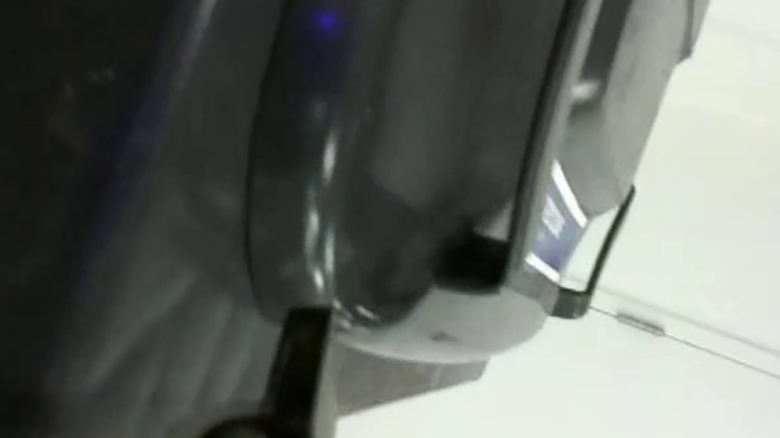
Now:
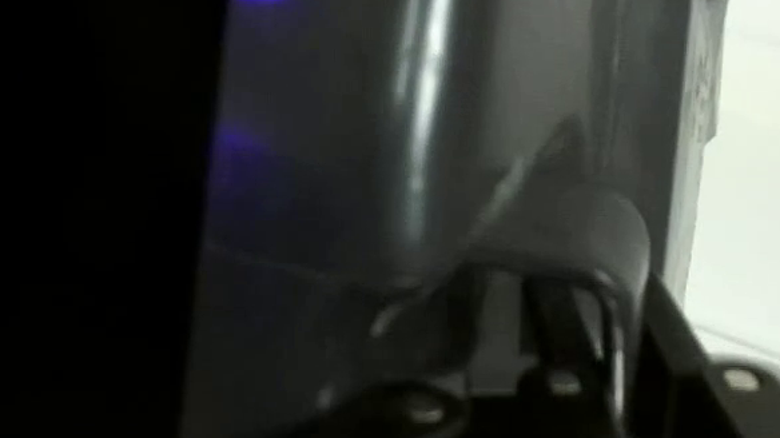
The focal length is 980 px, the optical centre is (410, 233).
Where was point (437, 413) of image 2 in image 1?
on the gripper
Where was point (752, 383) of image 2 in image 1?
on the gripper
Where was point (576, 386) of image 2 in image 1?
on the gripper
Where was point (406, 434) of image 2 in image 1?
on the gripper
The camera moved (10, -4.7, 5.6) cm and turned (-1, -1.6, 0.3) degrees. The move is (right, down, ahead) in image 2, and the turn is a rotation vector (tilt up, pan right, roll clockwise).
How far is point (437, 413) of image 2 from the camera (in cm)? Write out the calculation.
Same point in image 1: it moves with the camera, so can't triangulate
Estimated depth: about 11.9 cm
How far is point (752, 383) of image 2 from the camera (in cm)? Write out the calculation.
Same point in image 1: it moves with the camera, so can't triangulate
Estimated depth: about 12.7 cm
